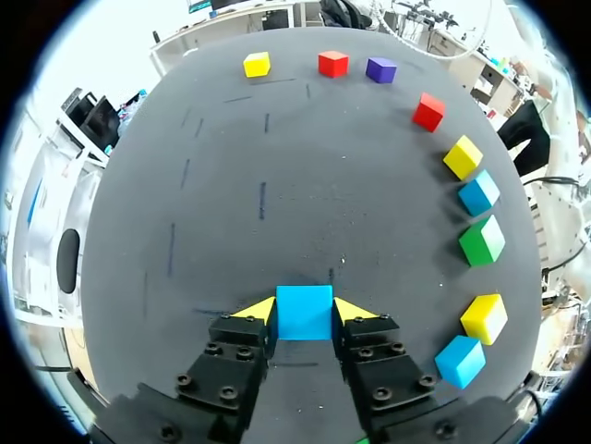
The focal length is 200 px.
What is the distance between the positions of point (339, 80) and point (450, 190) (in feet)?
0.627

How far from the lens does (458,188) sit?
0.146 meters

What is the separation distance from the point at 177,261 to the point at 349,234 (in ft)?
0.455

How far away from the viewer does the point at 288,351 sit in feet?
0.368

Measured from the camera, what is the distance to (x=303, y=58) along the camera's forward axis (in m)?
0.230

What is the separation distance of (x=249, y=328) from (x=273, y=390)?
8.1 centimetres

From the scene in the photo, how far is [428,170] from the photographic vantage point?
0.502ft

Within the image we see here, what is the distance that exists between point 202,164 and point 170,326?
150 millimetres

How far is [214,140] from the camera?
173 millimetres

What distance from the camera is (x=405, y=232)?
0.135 metres

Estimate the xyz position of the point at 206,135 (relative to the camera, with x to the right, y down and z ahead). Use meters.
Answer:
(-0.107, -0.099, 0.177)

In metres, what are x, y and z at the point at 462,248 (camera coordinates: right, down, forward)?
(0.138, 0.019, 0.128)

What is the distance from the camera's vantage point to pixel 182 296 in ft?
0.410

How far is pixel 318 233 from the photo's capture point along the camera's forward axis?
13.8cm

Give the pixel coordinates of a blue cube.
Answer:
(304, 312)

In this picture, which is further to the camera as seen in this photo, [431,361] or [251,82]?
[251,82]

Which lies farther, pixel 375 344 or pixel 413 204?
pixel 413 204

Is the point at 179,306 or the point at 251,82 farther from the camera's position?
the point at 251,82
